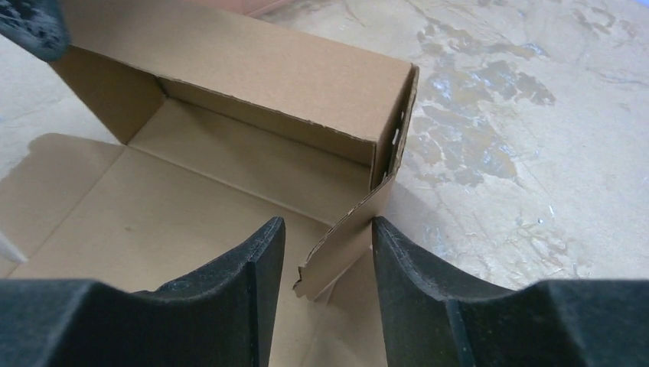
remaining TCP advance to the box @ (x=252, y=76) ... 1.6 in
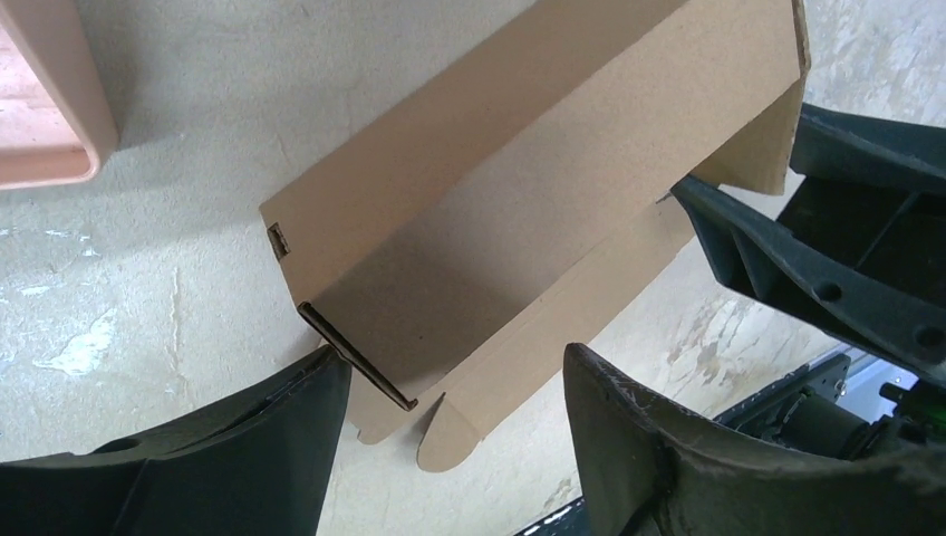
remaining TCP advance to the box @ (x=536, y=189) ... 1.0 in
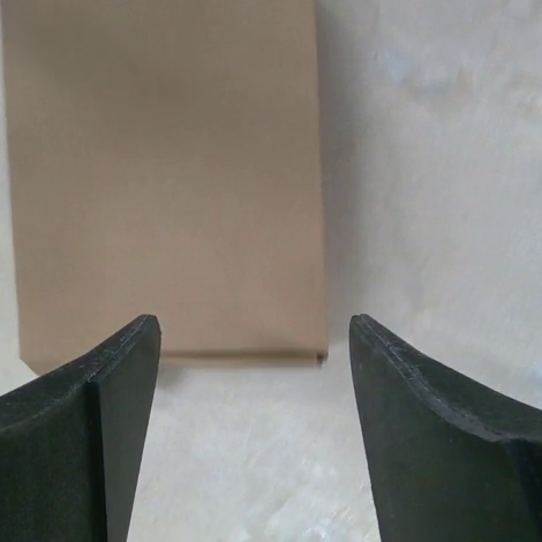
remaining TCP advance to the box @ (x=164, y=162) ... 3.4 in
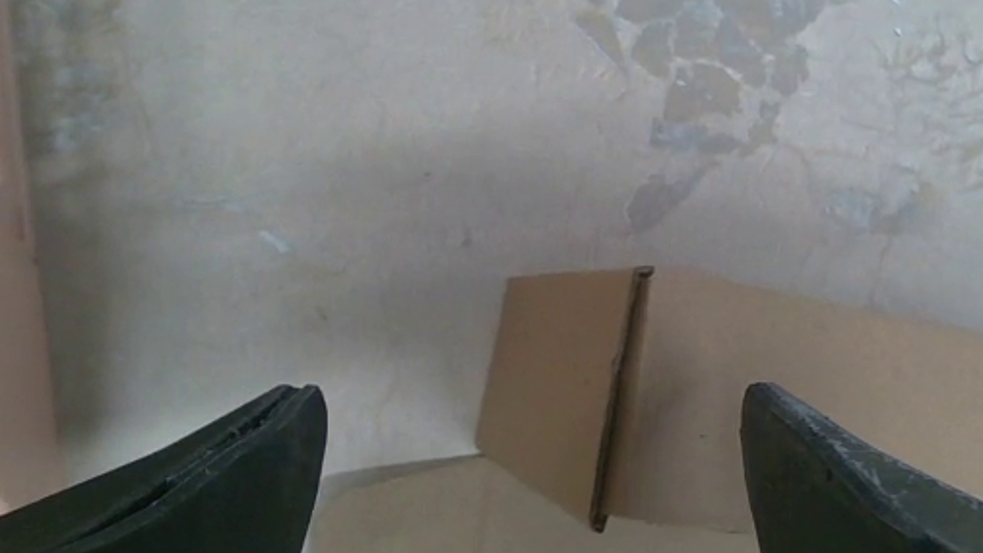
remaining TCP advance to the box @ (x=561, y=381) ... 1.0 in
